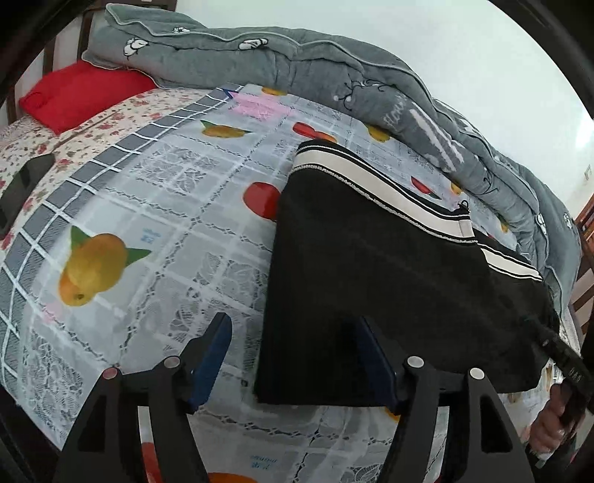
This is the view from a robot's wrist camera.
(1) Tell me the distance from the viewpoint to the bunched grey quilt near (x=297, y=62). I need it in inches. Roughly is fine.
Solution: 15in
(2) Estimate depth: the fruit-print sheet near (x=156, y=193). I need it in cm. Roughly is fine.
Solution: 17cm
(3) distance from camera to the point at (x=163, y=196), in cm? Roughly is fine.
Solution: 17cm
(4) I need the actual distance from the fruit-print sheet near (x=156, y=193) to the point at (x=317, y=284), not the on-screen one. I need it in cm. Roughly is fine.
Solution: 16cm
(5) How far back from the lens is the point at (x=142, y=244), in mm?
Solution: 138mm
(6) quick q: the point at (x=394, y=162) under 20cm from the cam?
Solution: no
